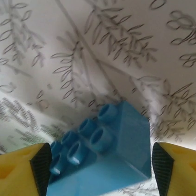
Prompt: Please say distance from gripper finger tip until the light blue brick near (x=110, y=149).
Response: about 0.025 meters

